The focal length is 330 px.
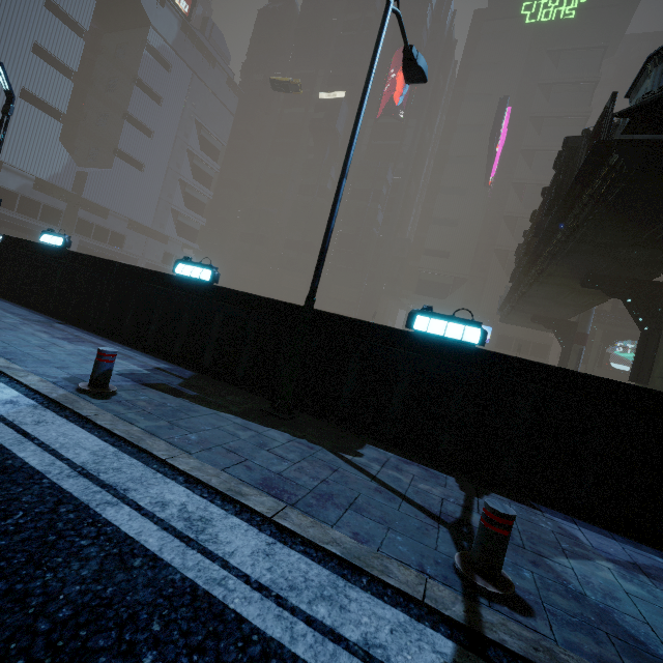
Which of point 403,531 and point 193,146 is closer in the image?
point 403,531

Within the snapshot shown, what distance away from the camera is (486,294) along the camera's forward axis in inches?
2271

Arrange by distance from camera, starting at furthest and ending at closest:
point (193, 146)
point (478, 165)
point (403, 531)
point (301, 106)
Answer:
point (301, 106) → point (193, 146) → point (478, 165) → point (403, 531)

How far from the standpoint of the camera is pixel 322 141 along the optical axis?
69.9m

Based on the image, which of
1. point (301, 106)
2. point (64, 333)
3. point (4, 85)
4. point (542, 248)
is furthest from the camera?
point (301, 106)

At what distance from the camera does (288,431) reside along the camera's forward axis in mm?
5047

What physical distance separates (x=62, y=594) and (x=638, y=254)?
1915cm

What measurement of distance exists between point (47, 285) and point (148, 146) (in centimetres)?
6183

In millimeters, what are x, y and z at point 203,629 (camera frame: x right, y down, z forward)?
(-646, 1503, 1673)

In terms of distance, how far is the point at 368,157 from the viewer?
67.8m

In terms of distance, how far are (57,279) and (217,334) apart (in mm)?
6087

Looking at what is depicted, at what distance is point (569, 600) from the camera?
271 cm

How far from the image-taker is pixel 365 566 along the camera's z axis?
243 centimetres

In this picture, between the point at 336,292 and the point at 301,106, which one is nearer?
the point at 336,292

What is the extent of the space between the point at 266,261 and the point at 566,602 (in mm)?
76348

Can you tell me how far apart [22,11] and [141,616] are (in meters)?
66.9

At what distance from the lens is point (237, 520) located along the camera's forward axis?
265 cm

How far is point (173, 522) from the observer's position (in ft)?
7.83

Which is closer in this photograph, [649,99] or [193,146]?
[649,99]

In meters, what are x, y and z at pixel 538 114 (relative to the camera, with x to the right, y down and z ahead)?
(35.93, -37.73, 57.62)

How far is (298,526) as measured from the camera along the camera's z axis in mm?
2693

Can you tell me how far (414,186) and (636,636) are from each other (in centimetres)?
8101

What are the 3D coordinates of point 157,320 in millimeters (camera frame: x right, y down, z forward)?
(-4145, -260, 7918)
